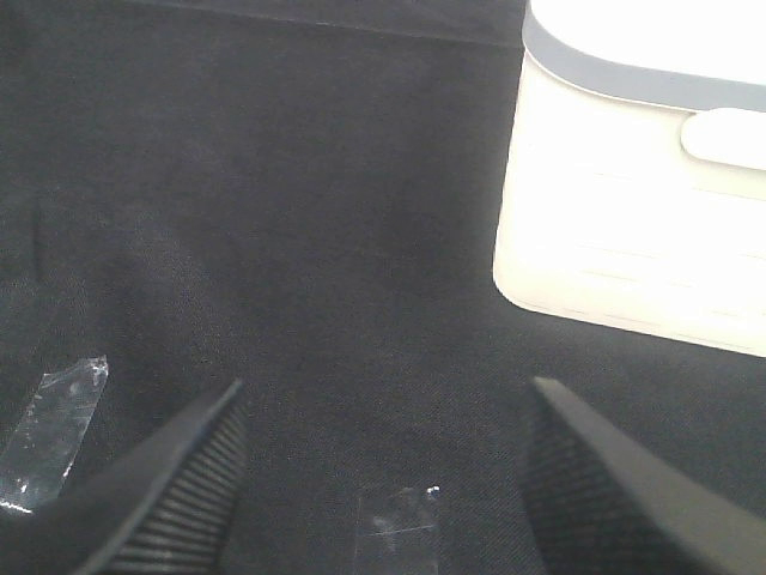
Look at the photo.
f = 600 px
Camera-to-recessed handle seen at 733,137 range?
Approximately 273 millimetres.
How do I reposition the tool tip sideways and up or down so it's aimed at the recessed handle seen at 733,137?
161 millimetres to the right and 30 millimetres up.
